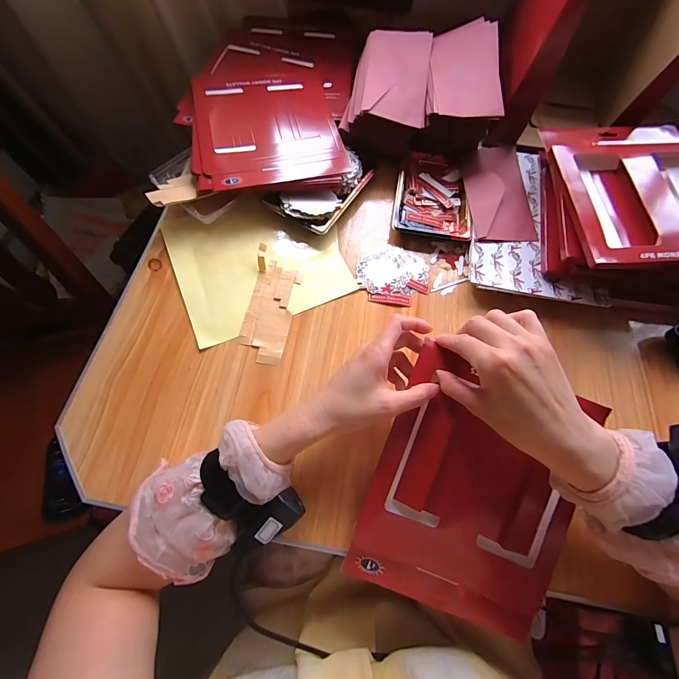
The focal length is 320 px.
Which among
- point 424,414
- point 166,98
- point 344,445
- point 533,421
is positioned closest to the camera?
point 533,421

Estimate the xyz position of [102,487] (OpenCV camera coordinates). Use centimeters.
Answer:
(-25.3, 15.8, 34.0)

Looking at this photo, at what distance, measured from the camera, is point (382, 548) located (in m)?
0.308

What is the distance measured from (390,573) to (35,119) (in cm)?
131.3

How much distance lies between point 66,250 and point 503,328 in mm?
728

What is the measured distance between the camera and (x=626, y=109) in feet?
1.529

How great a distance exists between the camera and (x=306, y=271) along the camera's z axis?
0.449m

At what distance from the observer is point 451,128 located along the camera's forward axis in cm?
47.6

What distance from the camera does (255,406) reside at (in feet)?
1.233

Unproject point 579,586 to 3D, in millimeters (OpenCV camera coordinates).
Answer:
(241, 247, 319)

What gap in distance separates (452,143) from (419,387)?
0.406 meters

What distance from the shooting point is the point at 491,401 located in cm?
26.4

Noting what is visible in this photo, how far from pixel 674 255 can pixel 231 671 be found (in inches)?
26.80

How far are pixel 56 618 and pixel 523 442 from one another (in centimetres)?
38.6

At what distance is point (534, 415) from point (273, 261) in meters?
0.361

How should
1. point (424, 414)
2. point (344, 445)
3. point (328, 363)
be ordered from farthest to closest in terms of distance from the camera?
point (328, 363) → point (344, 445) → point (424, 414)

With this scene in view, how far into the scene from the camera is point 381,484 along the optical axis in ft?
1.026

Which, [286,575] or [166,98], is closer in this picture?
[286,575]

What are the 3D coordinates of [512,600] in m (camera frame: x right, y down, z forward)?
(0.167, 0.252, 0.308)

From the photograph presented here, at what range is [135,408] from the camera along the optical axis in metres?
0.372

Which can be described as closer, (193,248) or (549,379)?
(549,379)

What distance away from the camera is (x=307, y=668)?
0.923ft

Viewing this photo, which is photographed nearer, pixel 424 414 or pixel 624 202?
pixel 424 414
